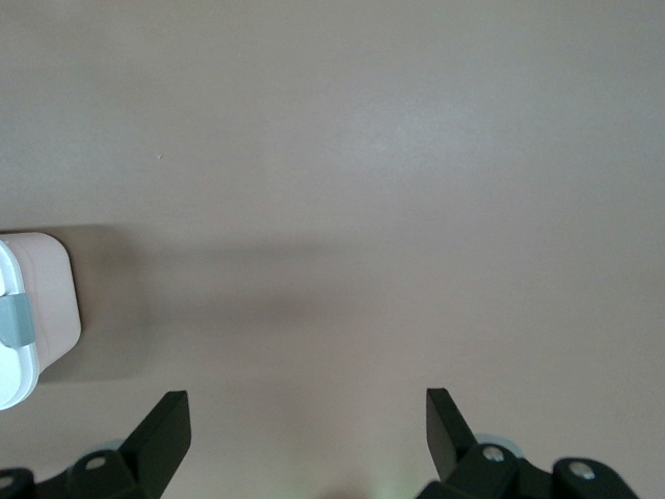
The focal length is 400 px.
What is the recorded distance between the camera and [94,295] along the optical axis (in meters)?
0.636

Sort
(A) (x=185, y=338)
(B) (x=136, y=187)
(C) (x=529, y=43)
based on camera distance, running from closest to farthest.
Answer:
(C) (x=529, y=43) < (B) (x=136, y=187) < (A) (x=185, y=338)

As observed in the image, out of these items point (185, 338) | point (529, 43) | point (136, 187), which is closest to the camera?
point (529, 43)

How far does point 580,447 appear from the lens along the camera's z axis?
657 mm

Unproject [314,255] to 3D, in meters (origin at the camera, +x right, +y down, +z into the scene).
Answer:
(-0.031, 0.006, 0.614)

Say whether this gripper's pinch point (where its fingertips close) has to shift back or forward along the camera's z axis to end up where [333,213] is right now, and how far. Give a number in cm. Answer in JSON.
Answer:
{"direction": "forward", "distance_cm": 43.8}

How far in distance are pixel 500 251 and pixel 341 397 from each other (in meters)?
0.341

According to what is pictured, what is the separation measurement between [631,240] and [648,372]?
0.714ft

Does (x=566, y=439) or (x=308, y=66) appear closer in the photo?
(x=308, y=66)

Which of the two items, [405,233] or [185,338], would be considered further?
[185,338]

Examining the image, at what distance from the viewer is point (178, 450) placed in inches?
5.92

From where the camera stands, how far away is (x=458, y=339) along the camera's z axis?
2.069 ft

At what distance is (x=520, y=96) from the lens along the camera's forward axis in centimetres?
56.5

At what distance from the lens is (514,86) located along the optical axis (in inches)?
22.18

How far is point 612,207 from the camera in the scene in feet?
1.930

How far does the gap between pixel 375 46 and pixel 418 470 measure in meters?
0.671

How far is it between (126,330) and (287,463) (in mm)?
347

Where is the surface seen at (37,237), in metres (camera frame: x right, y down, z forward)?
(-0.429, -0.020, 0.574)

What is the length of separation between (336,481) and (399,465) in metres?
0.112

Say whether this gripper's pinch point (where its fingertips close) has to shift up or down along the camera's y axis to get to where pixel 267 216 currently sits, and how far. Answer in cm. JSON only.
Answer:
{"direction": "up", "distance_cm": 11.1}

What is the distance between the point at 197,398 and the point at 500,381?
0.493 metres

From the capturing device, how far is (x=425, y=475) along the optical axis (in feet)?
2.213

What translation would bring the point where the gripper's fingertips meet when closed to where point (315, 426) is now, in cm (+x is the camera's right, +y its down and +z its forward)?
(-2.2, 23.1, 50.1)

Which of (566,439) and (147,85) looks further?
(566,439)

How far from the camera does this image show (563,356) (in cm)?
63.0

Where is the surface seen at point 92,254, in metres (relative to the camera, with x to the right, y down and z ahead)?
(-0.378, 0.005, 0.624)

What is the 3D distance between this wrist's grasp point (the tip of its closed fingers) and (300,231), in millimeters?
455
